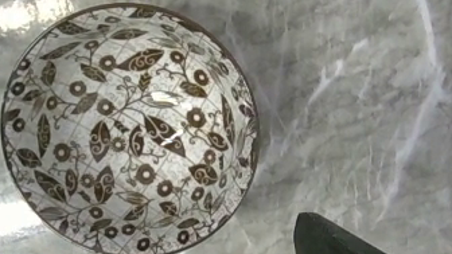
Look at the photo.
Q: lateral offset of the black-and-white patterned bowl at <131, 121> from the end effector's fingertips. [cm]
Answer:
1.2 cm left
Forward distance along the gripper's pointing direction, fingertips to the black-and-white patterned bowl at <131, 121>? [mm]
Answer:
roughly 116 mm
